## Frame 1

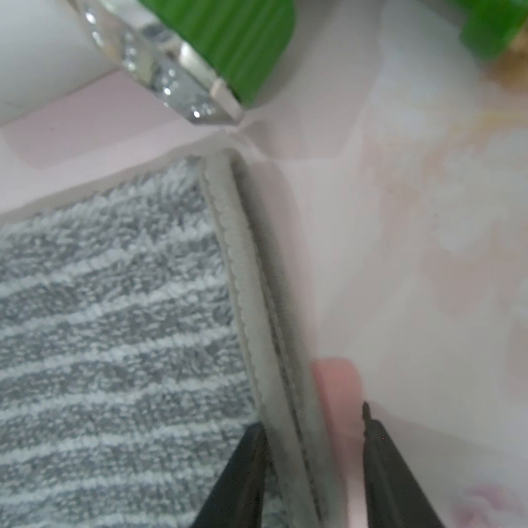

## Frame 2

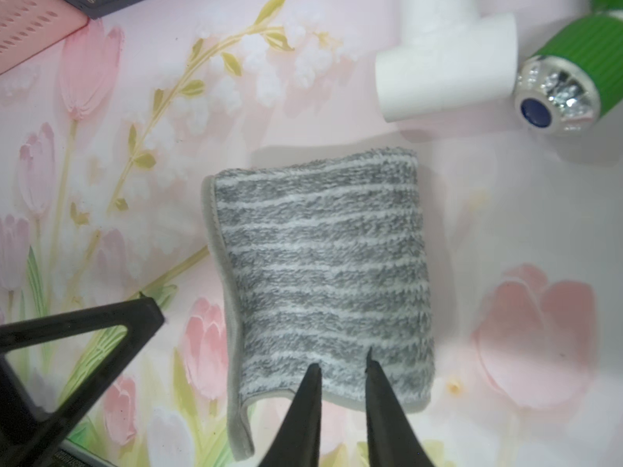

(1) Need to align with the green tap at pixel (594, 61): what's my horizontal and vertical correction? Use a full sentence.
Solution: For the TCP to aim directly at the green tap at pixel (594, 61), the required in-plane correction is 0.094 m to the right and 0.097 m up.
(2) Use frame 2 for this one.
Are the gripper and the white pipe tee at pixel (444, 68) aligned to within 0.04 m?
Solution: No.
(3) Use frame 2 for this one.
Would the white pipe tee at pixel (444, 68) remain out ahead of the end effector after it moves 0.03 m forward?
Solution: Yes.
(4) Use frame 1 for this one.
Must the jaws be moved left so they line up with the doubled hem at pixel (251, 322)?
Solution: Yes.
